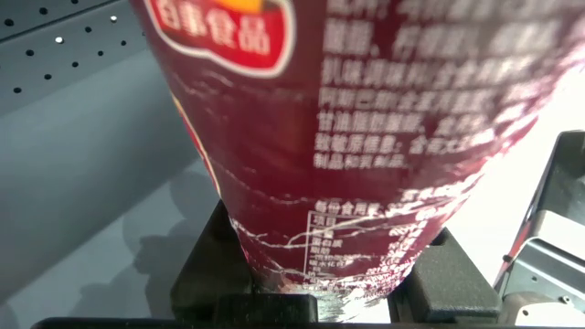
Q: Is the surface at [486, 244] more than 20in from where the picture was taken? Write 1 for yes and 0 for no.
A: 0
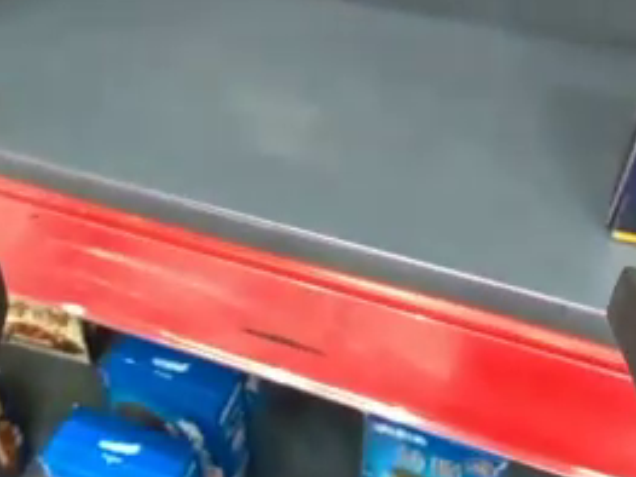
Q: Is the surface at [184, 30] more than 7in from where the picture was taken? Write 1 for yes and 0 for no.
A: 1
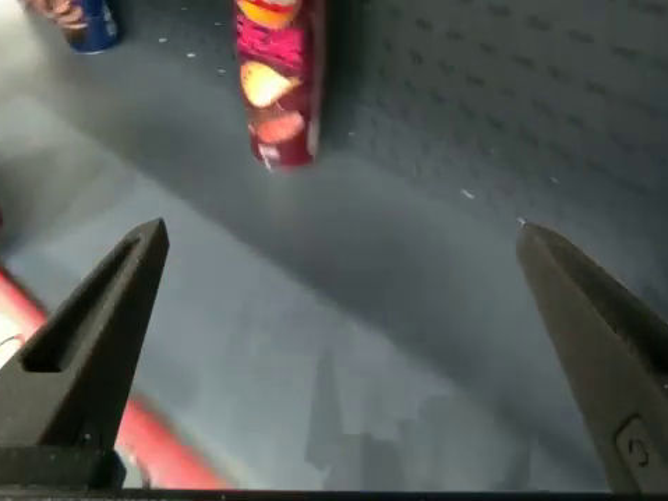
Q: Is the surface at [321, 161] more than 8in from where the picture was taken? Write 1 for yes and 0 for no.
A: 1
